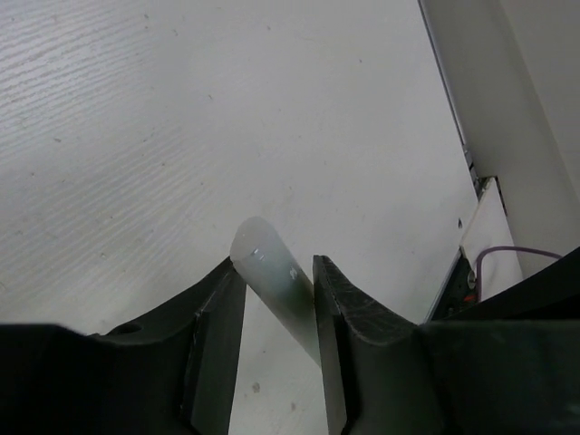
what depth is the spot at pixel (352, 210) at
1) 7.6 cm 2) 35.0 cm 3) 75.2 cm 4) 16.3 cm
2
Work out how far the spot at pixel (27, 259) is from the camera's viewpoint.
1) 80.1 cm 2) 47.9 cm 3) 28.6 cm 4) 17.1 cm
4
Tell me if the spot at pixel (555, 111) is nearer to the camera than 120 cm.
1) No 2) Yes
2
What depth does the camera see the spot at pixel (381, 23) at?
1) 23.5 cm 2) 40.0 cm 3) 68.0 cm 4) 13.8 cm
2
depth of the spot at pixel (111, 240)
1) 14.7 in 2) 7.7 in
2
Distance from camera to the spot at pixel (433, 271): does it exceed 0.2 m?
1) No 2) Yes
2
